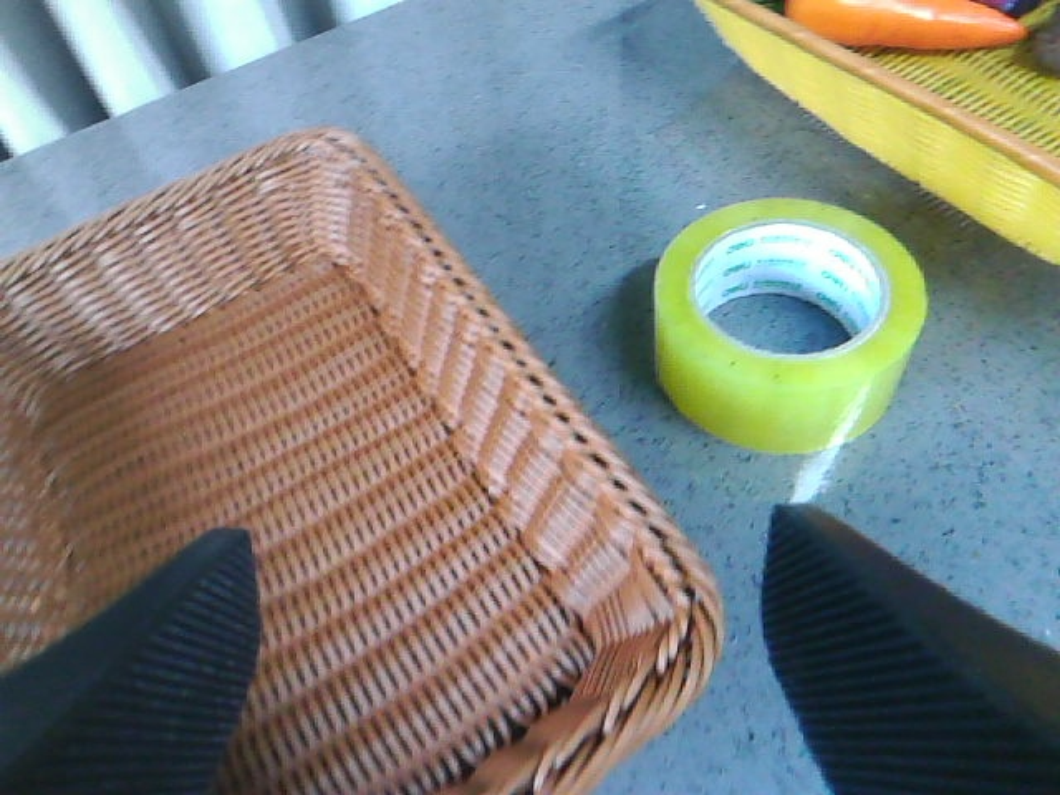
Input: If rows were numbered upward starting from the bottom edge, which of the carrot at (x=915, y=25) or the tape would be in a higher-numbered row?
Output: the carrot
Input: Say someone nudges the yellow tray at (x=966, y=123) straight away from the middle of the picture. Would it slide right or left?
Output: right
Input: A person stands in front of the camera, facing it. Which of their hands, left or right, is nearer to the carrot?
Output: left
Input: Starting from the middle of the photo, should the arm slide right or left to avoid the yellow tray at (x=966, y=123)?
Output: left
